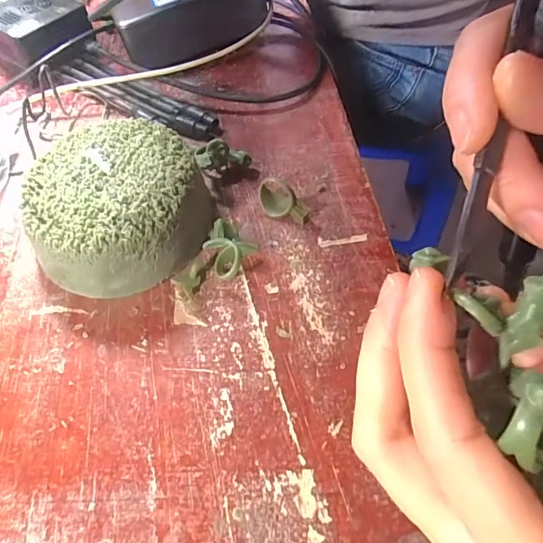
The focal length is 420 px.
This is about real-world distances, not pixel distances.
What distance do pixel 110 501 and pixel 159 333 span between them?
2.97 inches

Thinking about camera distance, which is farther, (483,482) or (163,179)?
(163,179)

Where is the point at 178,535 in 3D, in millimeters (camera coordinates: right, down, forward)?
(-38, 103, 177)

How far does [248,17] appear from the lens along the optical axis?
0.35m

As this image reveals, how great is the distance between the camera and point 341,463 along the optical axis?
0.19 meters

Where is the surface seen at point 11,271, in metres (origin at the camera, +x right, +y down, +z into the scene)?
(-0.158, 0.000, 0.241)

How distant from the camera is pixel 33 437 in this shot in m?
0.19

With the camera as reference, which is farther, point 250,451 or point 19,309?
point 19,309

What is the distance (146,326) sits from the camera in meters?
0.22

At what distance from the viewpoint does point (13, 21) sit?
0.32 meters

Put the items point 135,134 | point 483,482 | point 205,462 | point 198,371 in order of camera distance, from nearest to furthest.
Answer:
1. point 483,482
2. point 205,462
3. point 198,371
4. point 135,134

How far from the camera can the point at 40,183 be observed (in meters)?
0.22

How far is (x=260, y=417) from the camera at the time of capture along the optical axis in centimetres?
20.2

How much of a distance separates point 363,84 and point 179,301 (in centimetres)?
55.1

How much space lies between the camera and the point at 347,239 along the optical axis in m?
0.26

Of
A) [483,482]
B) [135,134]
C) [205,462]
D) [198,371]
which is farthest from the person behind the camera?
[135,134]

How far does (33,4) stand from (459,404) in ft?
1.43

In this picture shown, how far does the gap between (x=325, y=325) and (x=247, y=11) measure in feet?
0.95

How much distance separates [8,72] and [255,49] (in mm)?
239

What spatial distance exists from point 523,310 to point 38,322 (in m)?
0.22

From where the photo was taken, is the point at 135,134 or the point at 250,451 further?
the point at 135,134

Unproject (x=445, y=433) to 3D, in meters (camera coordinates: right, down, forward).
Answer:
(0.040, 0.037, 0.111)

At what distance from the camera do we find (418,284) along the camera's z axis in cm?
12.2
